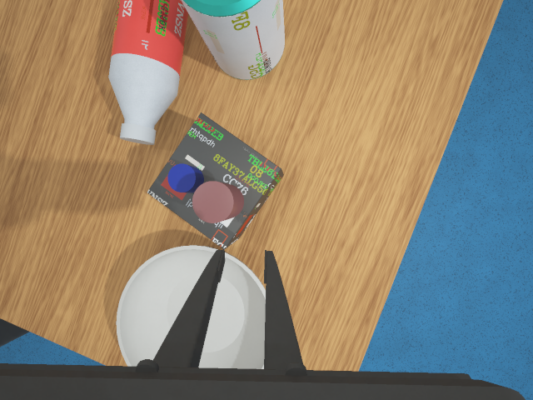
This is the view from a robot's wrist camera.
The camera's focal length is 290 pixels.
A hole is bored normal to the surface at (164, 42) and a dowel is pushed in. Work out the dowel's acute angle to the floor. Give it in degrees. 38
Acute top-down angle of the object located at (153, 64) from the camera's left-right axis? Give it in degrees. 82
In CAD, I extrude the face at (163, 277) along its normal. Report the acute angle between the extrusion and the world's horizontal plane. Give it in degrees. 52
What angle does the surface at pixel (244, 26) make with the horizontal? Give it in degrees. 90
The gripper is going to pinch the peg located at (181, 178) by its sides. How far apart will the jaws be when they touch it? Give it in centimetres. 2.1
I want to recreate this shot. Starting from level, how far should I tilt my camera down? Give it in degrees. 85
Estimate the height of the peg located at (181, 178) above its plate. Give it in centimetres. 2.0
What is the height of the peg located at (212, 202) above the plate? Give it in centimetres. 4.1
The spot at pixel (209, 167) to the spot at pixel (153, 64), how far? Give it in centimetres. 10.5
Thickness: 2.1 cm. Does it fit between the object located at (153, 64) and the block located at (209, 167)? Yes
